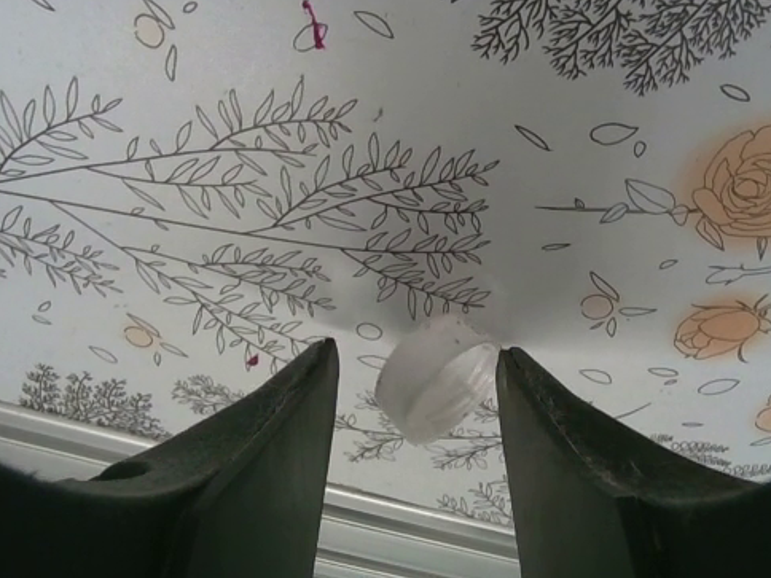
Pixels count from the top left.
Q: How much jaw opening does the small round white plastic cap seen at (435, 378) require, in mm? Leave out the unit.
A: 31
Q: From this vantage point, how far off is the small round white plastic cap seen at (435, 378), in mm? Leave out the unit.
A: 146
